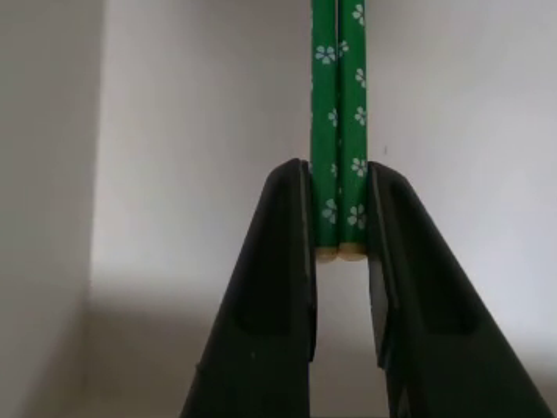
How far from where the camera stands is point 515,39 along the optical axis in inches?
9.12

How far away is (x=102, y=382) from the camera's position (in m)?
0.296

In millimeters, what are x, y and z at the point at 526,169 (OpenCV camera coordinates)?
(123, -19, 248)

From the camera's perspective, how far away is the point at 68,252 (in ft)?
0.834

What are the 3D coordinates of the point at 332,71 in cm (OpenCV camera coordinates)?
(1.4, -3.6, 13.3)

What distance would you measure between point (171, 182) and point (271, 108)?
2.53 inches

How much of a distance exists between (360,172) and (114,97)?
16.6 centimetres

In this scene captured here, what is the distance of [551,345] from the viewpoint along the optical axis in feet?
0.895

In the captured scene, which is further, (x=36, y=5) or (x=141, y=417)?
(x=141, y=417)

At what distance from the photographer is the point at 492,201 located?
25.4 centimetres

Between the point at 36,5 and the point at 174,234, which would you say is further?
the point at 174,234

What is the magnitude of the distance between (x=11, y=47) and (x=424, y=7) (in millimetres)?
173

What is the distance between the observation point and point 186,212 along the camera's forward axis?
270 millimetres

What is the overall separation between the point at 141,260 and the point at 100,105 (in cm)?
8.4

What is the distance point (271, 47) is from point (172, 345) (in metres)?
0.172

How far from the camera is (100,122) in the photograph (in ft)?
0.839

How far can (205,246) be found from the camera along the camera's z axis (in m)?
0.276

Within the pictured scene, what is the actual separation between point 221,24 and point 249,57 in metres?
0.020

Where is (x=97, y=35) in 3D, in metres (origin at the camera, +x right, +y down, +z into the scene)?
(-0.083, -0.081, 0.238)

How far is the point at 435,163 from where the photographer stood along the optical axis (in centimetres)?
25.1
